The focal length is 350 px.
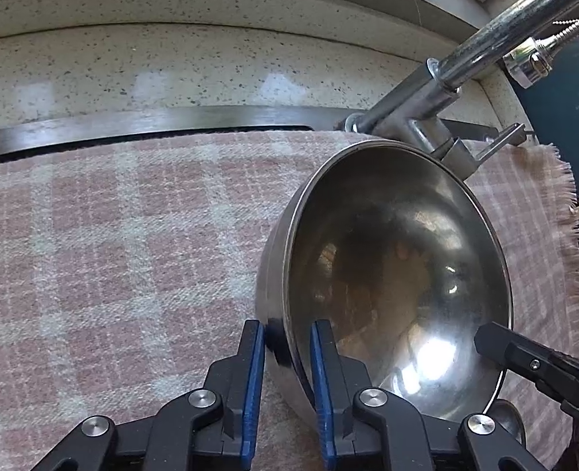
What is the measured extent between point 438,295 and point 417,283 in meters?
0.015

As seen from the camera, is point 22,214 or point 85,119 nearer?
point 22,214

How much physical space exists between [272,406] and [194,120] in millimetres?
187

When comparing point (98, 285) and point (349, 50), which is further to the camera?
point (349, 50)

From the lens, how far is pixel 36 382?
0.119m

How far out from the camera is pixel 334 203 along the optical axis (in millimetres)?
168

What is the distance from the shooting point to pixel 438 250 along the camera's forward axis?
18.5 centimetres

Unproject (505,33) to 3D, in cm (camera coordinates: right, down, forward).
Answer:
(13.3, -12.4, 16.1)

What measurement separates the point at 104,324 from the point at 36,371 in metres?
0.042

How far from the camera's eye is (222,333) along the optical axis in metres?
0.166

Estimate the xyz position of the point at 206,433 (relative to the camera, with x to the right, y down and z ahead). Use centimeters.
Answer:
(-1.9, 4.6, 7.0)

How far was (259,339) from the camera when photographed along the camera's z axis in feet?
0.360

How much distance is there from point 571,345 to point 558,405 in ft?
0.331

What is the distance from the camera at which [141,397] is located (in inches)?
5.50

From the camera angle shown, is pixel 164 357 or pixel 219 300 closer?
pixel 164 357

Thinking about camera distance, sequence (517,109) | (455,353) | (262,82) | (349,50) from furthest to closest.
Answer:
(517,109) → (349,50) → (262,82) → (455,353)

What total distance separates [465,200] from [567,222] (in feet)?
1.238

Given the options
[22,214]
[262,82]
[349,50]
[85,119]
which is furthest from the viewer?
[349,50]

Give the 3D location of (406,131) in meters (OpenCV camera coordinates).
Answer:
(0.088, -0.078, 0.247)

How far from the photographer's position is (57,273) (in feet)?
0.454

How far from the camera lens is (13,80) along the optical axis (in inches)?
6.89

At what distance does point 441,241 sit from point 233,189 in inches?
4.76

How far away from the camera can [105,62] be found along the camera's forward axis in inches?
8.38
